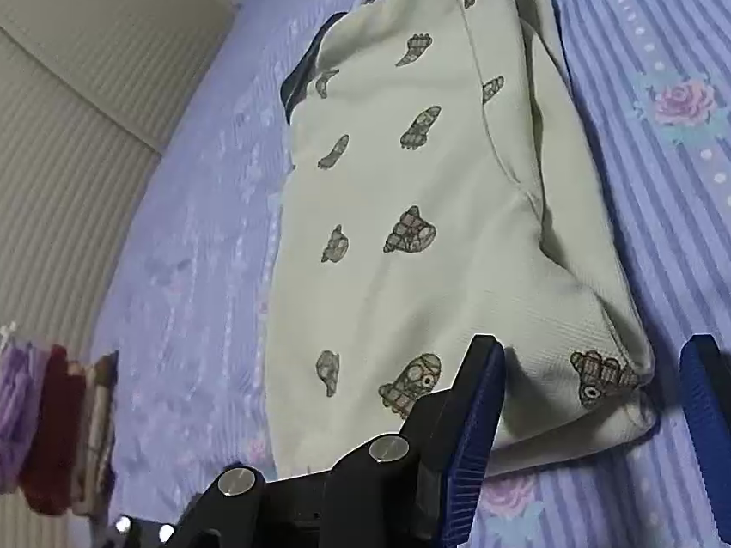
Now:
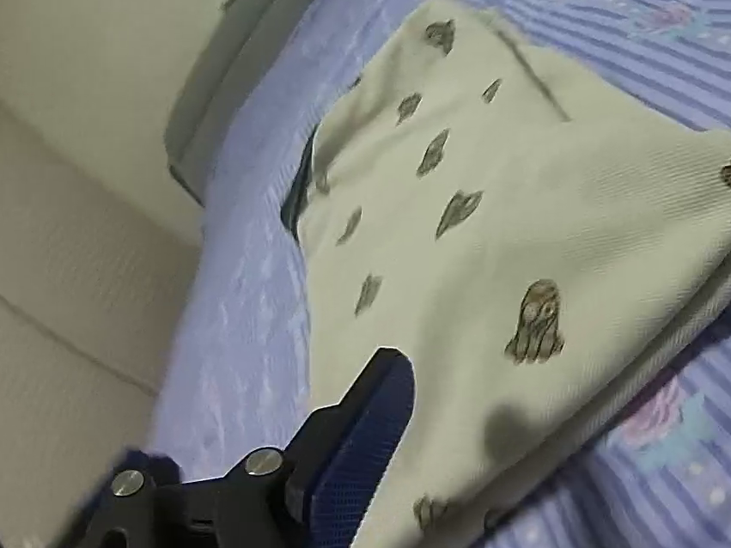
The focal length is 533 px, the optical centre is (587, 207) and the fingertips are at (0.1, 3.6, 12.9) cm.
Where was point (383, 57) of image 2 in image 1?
out of view
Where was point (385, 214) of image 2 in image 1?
[364, 167]
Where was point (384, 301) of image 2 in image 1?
[343, 268]
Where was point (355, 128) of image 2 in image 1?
[363, 44]
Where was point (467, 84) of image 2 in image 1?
[473, 62]
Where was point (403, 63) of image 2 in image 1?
out of view
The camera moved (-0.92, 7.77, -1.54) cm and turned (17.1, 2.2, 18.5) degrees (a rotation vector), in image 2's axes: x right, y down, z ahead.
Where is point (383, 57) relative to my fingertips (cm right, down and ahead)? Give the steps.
Same point in image 1: out of view, so can't triangulate
Depth by eye ≈ 25.9 cm
Right of the camera ≈ -10.8 cm
Down from the camera ≈ -7.9 cm
Offset = (right, down, depth) − fingertips = (-10.8, -7.9, 25.9) − (0.1, 3.6, 12.9) = (-10.9, -11.5, 13.0) cm
Would the fingertips close on that exact spot? no
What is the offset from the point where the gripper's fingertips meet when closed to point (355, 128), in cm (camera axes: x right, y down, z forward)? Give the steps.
Same point in image 1: (363, 44)
Lens distortion: large, but it has little effect on this depth
Without the rotation = (363, 44) rotated by (-17.1, -2.2, -18.5) degrees = (330, 285)
Disparity in y = 285 − 128 = 157 px
Pixels from centre = 285 − 207 = 78 px
Depth = (focal length × move down − pixels from centre × move ahead) / disparity = (533 × 7.77 − 78 × (-1.54)) / 157 = (4141.41 − (-120.12)) / 157 = 4261.53 / 157 = 27.1 cm
Right of the camera ≈ -12.8 cm
Down from the camera ≈ -4.3 cm
Offset = (right, down, depth) − fingertips = (-12.8, -4.3, 27.1) − (0.1, 3.6, 12.9) = (-12.9, -7.9, 14.2) cm
Would the fingertips close on that exact spot? no
